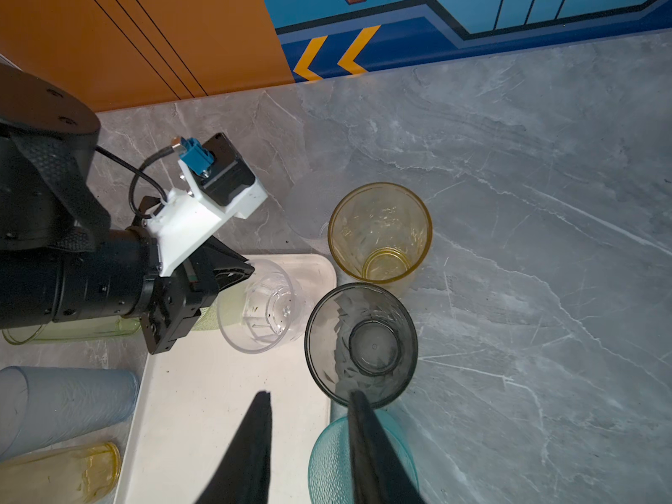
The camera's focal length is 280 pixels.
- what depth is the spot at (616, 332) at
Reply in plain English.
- Maybe 30.1 cm.
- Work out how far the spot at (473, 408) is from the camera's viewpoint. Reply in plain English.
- 30.5 cm or so.
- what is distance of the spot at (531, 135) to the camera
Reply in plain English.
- Depth: 37.7 cm.
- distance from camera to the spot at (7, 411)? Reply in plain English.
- Looks like 26.4 cm.
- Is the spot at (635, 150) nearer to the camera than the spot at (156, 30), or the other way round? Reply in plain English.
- I'd say the spot at (635, 150).
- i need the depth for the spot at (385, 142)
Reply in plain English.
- That's 42.1 cm.
